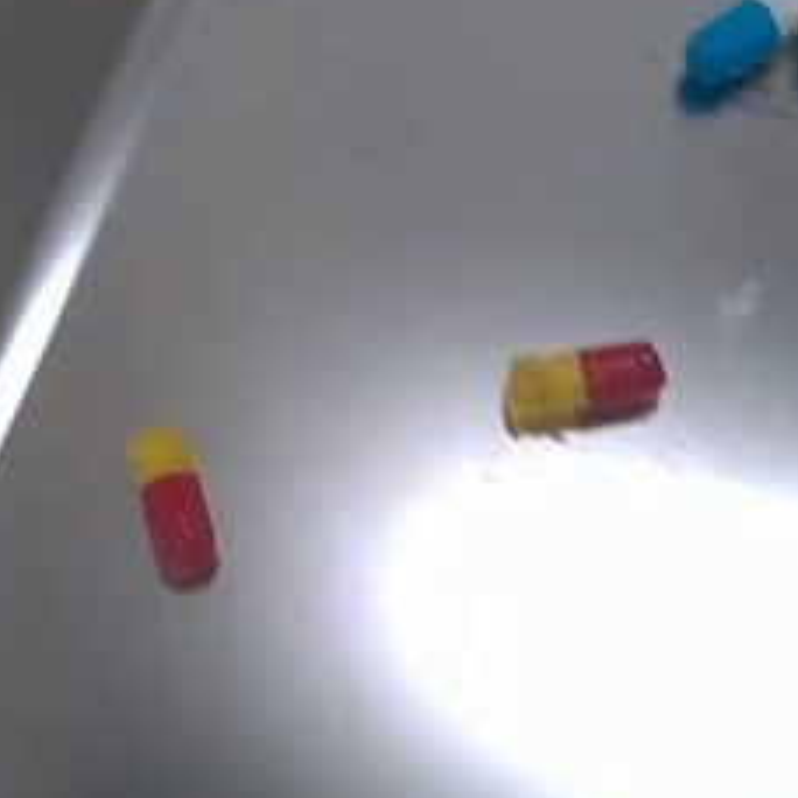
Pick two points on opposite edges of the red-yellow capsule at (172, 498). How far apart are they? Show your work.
Actual span ≈ 2.0 cm
Opposite edges: (155, 431), (197, 590)
Span in the image = √((197 − 155)² + (590 − 431)²) = 164 px
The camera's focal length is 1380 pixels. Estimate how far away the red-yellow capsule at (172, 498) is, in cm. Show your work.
Depth = focal length × actual span ÷ span in the image = 1380 × 2.0 ÷ 164 = 16.8 cm
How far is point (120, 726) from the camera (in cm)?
15.7
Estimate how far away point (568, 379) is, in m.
0.161
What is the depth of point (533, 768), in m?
0.151
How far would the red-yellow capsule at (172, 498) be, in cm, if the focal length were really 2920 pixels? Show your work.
Depth = focal length × actual span ÷ span in the image = 2920 × 2.0 ÷ 164 = 35.6 cm
